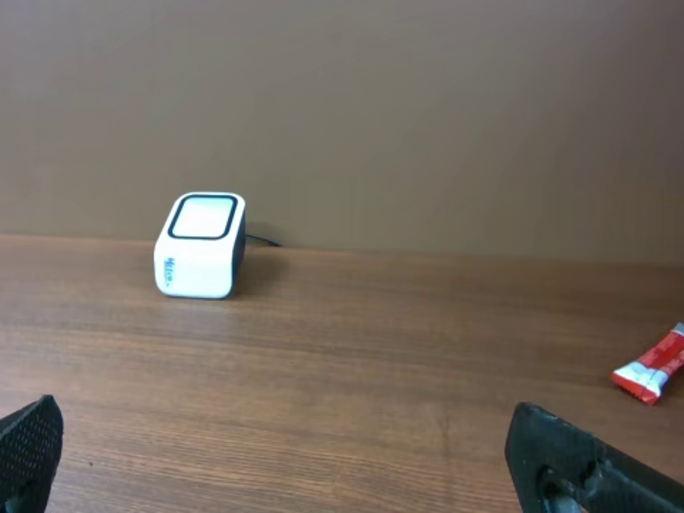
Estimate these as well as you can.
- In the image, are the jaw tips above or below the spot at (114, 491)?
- above
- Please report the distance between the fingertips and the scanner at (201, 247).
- 16.6 inches
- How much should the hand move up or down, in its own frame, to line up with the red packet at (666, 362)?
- 6.8 inches down
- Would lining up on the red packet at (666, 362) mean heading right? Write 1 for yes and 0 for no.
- 1
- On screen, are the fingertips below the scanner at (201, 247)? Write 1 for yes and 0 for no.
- 1
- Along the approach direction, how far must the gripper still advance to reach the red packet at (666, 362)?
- 9.7 inches
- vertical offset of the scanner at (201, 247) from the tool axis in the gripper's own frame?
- 5.1 inches down
